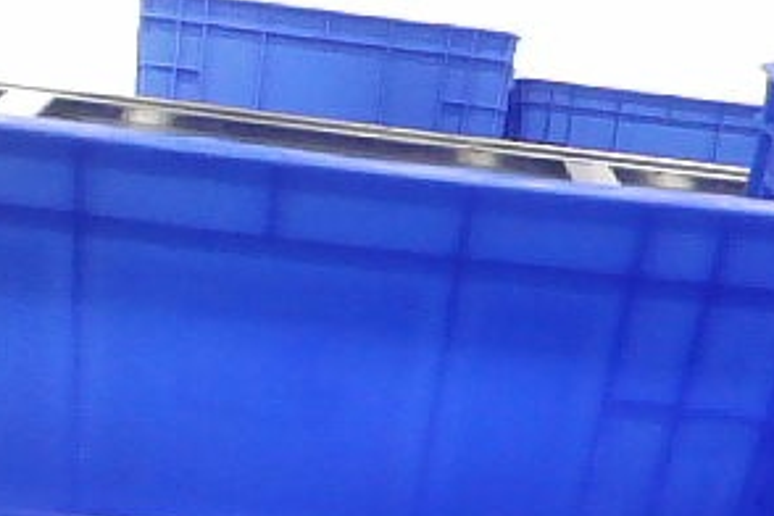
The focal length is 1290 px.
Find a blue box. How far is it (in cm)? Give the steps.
Location: (267, 56)
Endpoints: (140, 41), (508, 85)
Span in the image = √((508 − 140)² + (85 − 41)²) = 371 px
Actual span ≈ 41.9 cm
Distance = focal length × actual span / span in the image = 1290 × 41.9 / 371 = 145.7 cm
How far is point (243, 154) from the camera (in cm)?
45.8
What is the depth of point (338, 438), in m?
0.505
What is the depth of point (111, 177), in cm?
46.0
